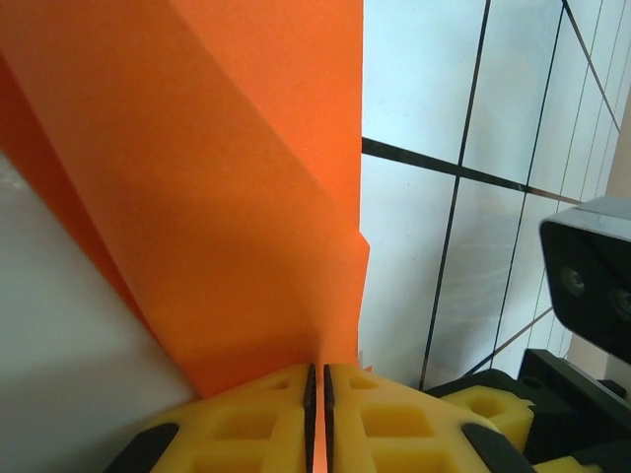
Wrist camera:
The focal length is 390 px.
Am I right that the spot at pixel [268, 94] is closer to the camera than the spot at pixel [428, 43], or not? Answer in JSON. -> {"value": true}
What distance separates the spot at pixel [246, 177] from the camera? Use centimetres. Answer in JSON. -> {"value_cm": 6.7}
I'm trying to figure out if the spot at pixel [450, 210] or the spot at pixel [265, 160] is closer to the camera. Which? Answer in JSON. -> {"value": "spot at pixel [265, 160]"}
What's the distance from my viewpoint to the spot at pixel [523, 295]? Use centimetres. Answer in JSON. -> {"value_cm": 26.5}
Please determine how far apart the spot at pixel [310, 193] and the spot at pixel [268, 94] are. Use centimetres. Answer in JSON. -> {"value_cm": 2.1}
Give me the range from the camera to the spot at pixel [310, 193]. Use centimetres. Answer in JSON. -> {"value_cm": 7.9}
